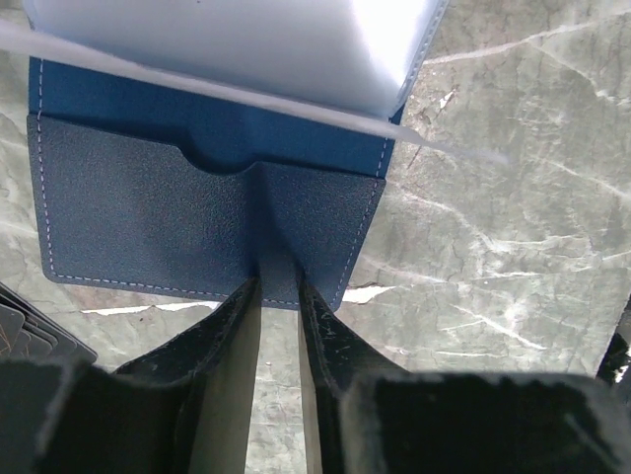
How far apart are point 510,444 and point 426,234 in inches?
5.01

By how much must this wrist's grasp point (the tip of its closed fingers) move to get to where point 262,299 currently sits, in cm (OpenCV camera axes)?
(-0.6, 0.4, 0.5)

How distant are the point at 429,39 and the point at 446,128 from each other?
28mm

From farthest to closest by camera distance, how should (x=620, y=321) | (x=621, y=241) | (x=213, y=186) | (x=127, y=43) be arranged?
(x=620, y=321)
(x=621, y=241)
(x=213, y=186)
(x=127, y=43)

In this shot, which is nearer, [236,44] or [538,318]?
[236,44]

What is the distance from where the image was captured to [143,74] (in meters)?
0.115

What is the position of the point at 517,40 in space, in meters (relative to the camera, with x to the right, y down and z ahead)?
(0.059, -0.057, 0.126)

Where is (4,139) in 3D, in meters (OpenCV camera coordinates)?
(-0.092, -0.029, 0.121)

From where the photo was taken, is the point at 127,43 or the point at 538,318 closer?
the point at 127,43

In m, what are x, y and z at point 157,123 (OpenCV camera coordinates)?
(-0.046, -0.033, 0.122)

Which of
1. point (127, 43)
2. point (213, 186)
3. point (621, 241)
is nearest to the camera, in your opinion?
point (127, 43)

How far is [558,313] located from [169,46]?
0.177 m

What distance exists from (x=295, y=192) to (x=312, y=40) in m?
0.044

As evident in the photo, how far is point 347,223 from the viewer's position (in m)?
0.145

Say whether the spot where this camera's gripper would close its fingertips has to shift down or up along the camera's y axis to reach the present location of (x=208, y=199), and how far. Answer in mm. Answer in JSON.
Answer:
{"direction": "up", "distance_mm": 30}

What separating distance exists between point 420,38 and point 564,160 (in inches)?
2.64

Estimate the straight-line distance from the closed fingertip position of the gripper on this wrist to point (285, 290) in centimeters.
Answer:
0.5

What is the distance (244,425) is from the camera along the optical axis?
0.111 metres

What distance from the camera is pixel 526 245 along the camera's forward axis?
16.2 centimetres

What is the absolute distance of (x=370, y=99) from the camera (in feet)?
0.420

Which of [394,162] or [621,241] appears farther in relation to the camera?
[621,241]

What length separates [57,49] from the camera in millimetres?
109

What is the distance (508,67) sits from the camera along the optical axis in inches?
5.09

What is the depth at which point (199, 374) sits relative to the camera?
6.9 centimetres

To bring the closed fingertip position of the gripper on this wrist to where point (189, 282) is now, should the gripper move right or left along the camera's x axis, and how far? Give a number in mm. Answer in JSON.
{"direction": "left", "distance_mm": 31}

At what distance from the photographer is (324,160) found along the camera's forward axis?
0.435 ft

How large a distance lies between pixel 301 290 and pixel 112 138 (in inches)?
2.84
